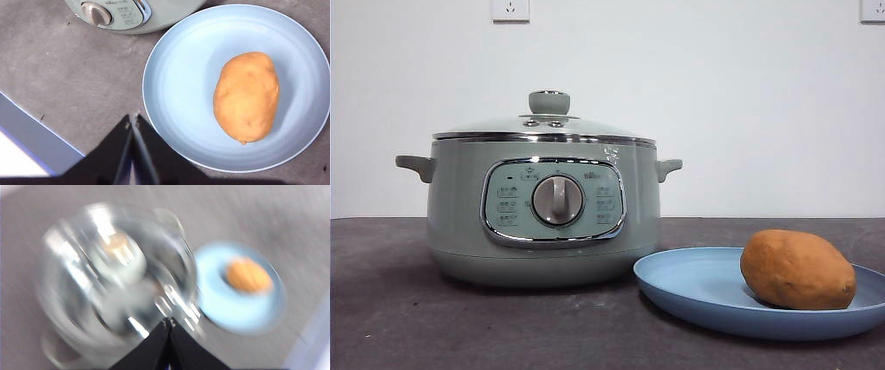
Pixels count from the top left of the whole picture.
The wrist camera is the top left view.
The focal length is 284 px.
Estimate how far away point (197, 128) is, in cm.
33.2
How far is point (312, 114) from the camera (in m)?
0.295
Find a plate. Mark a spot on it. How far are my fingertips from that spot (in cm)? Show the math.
Where the fingertips would meet: pixel (132, 121), depth ~ 13.4 cm
Plate: pixel (191, 75), depth ~ 36.0 cm
Forward = object depth - fingertip depth = 36.0 - 13.4 = 22.6 cm
Right of the fingertips ~ 7.4 cm
Down from the fingertips ~ -1.6 cm
Total distance = sqrt(forward**2 + right**2 + down**2) = sqrt(22.6**2 + 7.4**2 + (-1.6)**2) = 23.8 cm
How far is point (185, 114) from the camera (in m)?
0.343
